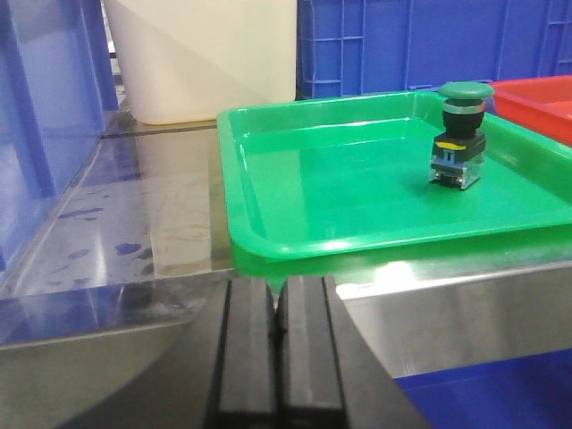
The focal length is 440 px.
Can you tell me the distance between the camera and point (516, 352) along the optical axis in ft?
0.768

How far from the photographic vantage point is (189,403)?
0.065 meters

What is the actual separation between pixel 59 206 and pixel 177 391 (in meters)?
0.340

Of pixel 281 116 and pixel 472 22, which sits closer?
pixel 281 116

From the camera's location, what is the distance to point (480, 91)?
316 mm

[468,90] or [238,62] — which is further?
[238,62]

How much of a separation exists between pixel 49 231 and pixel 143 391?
298 millimetres

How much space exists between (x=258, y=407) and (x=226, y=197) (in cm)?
22.6

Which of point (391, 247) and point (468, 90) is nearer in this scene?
point (391, 247)

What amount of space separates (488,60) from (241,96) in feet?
1.177

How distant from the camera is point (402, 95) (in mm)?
530

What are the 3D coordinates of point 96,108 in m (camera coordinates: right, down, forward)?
(-0.212, -0.103, 0.524)

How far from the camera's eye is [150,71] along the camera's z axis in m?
0.541

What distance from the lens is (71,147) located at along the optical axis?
1.374 ft

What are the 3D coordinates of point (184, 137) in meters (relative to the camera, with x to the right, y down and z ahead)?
(-0.108, -0.069, 0.522)

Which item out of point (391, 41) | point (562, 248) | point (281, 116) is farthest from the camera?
point (391, 41)

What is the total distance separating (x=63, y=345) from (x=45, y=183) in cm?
18.8

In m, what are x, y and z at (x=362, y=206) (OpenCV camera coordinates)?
(0.066, 0.008, 0.336)

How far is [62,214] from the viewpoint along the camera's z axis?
350 millimetres

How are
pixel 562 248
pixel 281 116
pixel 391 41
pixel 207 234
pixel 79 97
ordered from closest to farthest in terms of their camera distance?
pixel 562 248, pixel 207 234, pixel 79 97, pixel 281 116, pixel 391 41

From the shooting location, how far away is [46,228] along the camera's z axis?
327 millimetres

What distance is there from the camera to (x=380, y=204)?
13.26 inches

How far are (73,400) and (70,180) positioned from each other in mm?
254
